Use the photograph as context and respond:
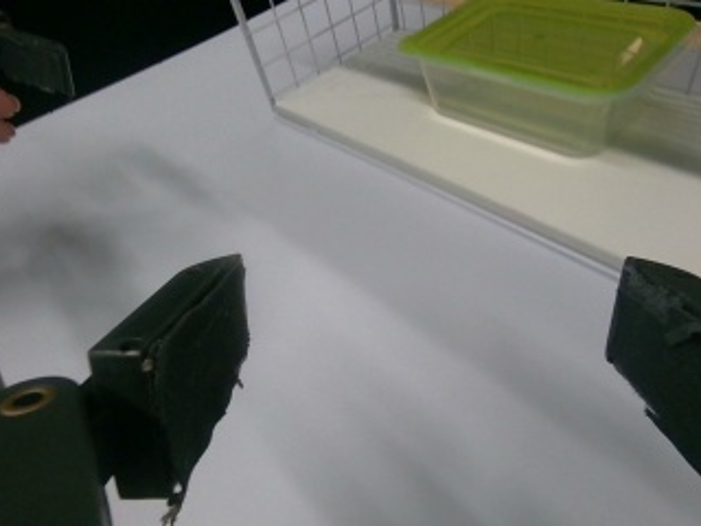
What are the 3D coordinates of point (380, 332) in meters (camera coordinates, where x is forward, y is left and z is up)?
(0.240, -0.015, -0.035)

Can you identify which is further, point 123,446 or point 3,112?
point 3,112

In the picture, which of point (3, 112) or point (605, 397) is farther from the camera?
point (3, 112)

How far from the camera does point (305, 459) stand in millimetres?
203

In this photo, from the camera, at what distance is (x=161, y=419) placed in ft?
0.217

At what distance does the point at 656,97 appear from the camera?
0.299m

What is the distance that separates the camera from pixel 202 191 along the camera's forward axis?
35.7 centimetres

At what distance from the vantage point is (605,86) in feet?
0.769

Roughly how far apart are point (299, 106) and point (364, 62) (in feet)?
0.266

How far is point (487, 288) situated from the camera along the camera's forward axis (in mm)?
244

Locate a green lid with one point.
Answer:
(550, 66)

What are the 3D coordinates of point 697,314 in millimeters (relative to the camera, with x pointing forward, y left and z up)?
(69, -53, -8)

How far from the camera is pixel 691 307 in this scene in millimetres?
70

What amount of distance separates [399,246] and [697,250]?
0.149 meters

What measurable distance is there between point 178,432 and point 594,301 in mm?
212

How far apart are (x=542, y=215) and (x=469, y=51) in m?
0.129

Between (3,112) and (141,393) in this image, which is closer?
(141,393)

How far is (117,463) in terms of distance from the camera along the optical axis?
69 millimetres
